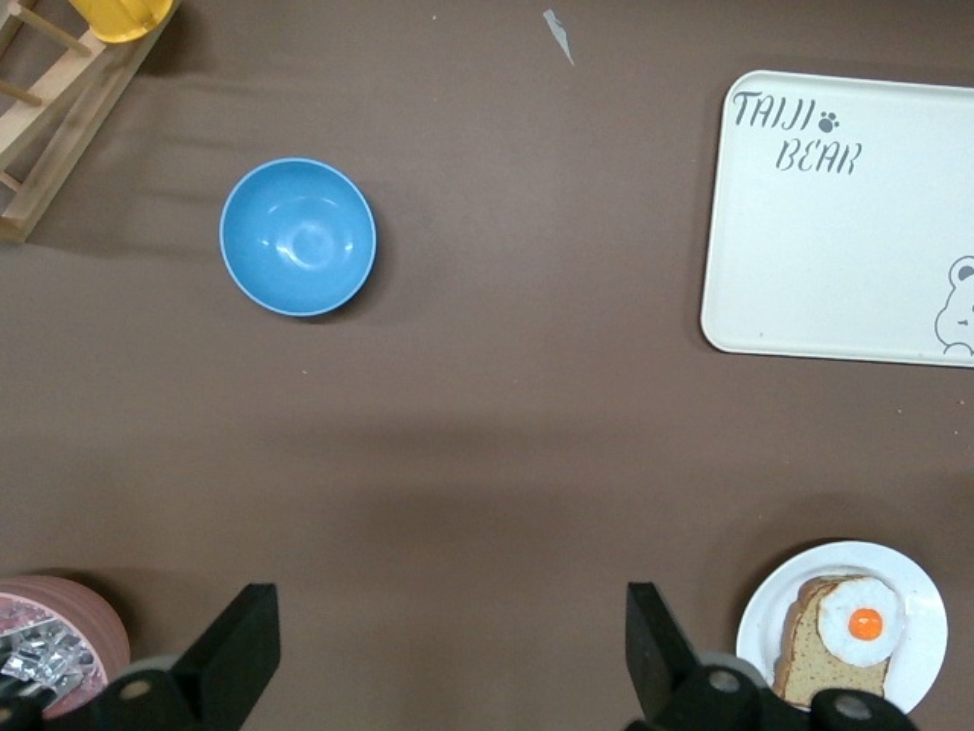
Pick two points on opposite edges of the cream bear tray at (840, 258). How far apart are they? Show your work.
Real size: about 26.5 cm
Edges: (836, 357), (853, 80)
Apparent size = sqrt((853 - 836)^2 + (357 - 80)^2) = 278 px
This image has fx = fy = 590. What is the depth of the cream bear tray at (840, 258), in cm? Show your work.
Depth = focal length * real size / apparent size = 590 * 26.5 / 278 = 56.2 cm
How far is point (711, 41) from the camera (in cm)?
55.0
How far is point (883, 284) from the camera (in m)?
0.583
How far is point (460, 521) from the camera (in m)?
0.603
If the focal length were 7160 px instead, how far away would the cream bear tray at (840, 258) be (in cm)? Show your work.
Depth = focal length * real size / apparent size = 7160 * 26.5 / 278 = 682.5 cm
